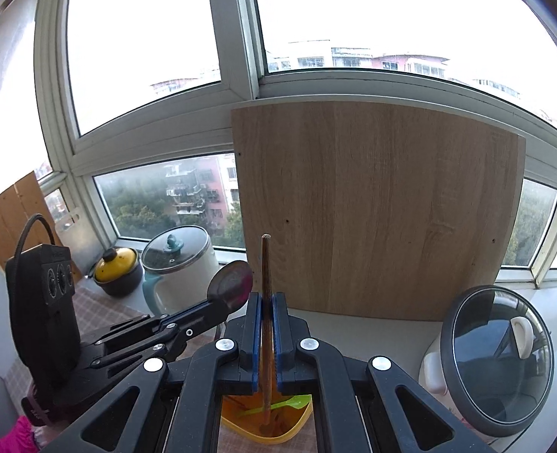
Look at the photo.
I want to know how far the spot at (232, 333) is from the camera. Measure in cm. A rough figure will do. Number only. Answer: 9
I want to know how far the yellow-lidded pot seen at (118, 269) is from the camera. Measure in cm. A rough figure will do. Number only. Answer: 52
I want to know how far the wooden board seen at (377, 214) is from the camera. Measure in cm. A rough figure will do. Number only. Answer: 36
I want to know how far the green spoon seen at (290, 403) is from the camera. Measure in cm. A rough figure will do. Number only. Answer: 23
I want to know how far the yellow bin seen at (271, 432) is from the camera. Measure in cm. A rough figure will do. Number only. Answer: 25
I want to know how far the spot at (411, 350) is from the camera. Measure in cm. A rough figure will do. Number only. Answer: 36
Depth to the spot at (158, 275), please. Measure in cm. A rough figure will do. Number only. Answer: 41
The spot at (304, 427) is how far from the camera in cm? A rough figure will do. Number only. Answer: 26
